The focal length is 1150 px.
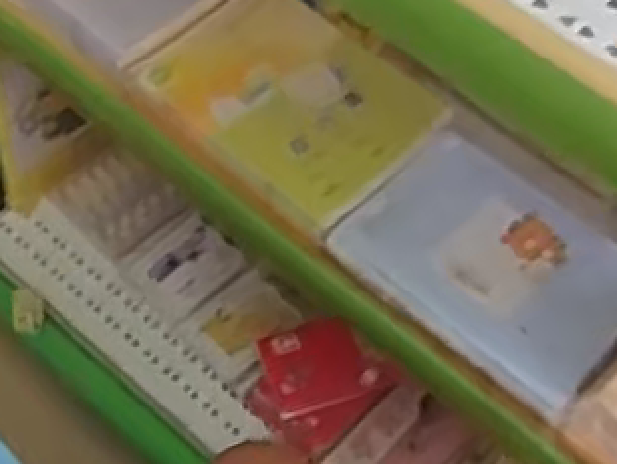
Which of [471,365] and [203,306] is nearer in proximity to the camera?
[471,365]

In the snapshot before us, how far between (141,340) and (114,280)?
0.220 ft

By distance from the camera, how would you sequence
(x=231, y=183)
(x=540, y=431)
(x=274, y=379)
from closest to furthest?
(x=540, y=431) → (x=231, y=183) → (x=274, y=379)

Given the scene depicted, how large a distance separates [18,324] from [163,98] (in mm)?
388

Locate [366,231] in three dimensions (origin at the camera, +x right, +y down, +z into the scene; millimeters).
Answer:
(37, -1, 747)

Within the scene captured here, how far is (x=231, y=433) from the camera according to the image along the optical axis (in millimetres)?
1016

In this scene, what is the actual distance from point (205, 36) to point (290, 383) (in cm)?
32.4

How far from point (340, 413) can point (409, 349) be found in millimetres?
268

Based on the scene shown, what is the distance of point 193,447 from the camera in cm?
102.3

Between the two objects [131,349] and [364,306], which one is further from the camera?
[131,349]

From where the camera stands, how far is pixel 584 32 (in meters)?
0.52

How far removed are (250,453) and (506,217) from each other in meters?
0.24

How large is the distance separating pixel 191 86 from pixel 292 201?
0.389 ft

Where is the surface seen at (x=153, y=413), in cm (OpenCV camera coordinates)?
(-13.9, 16.3, 103.4)

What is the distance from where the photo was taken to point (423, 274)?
0.74 metres

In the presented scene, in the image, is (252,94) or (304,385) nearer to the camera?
(252,94)

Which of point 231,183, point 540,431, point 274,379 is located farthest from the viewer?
point 274,379

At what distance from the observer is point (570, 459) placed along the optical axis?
2.306ft

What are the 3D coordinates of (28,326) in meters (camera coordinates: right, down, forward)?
(-0.264, 0.089, 1.075)

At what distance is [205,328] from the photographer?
3.472 ft

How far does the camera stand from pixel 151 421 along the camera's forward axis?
1043mm

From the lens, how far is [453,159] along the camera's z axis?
2.574 ft

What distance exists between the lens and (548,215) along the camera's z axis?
0.77 meters
